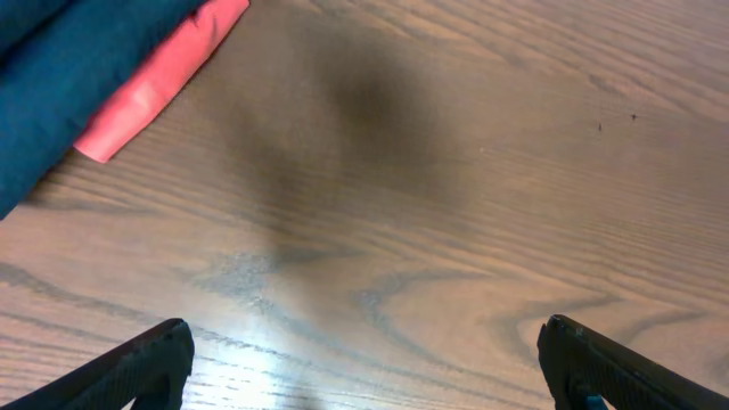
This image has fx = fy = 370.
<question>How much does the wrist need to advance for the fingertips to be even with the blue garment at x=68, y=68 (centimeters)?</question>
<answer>about 13.9 cm</answer>
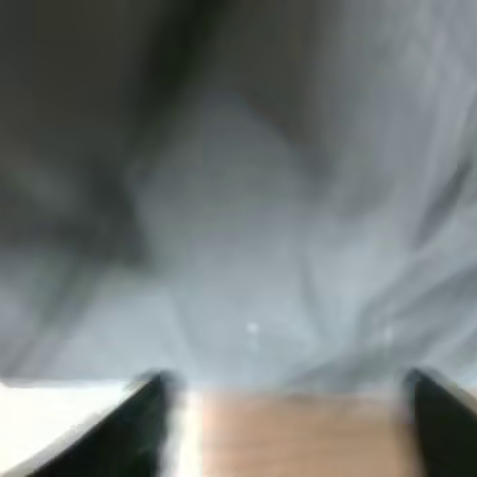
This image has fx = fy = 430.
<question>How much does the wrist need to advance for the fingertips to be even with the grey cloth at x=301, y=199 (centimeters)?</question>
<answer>about 11.0 cm</answer>
